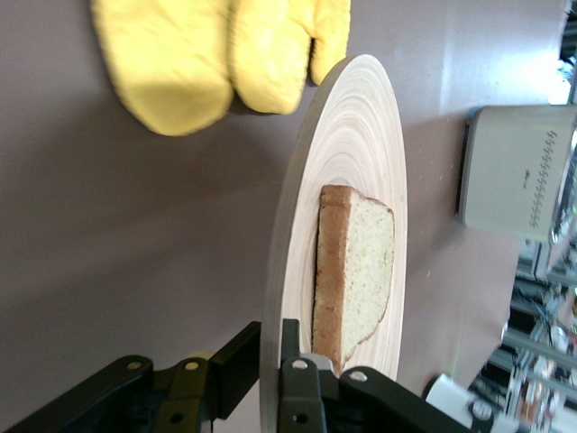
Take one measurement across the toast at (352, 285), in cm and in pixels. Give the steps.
Physical size ≈ 11.0 cm
Endpoints: (347, 360), (359, 193)
Apparent size = √((359 - 347)² + (360 - 193)²) = 167 px
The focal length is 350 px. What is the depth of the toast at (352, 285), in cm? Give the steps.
Distance from the camera = focal length × physical size / apparent size = 350 × 11.0 / 167 = 23.1 cm
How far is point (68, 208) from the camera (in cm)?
23.2
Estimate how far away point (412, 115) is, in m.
0.523
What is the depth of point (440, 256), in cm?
71.4
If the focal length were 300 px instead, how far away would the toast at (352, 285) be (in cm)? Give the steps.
Distance from the camera = focal length × physical size / apparent size = 300 × 11.0 / 167 = 19.8 cm
